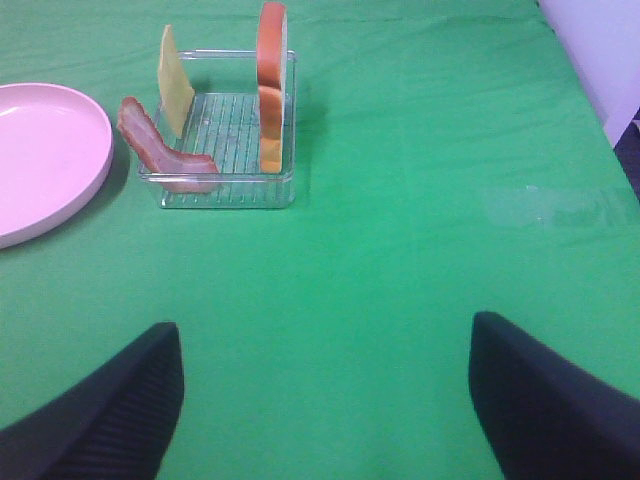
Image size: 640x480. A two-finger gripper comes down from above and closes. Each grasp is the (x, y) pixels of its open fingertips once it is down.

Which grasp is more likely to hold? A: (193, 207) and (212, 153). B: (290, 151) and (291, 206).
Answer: A

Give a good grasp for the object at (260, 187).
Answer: [[215, 207], [223, 152]]

